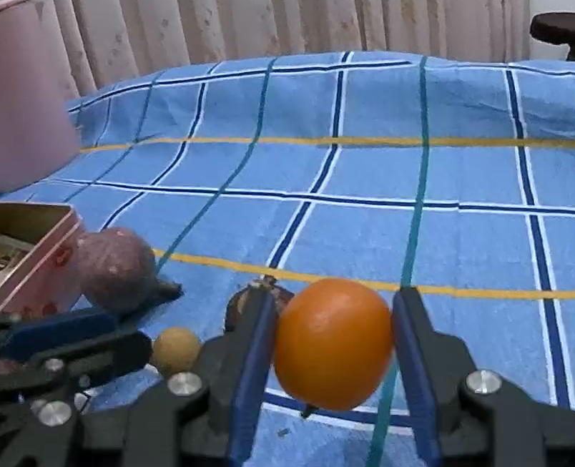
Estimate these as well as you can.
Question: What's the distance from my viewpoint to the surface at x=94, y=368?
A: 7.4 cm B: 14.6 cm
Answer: B

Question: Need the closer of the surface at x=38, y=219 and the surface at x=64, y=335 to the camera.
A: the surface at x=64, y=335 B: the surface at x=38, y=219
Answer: A

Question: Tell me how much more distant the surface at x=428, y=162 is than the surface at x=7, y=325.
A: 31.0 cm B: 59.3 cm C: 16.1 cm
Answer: C

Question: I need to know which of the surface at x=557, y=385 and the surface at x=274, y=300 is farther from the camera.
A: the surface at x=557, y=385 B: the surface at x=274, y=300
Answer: A

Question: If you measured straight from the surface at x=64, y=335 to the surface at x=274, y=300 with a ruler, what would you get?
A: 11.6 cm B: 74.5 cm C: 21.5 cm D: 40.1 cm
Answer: A

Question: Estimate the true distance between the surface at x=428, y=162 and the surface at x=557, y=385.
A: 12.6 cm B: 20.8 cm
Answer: B

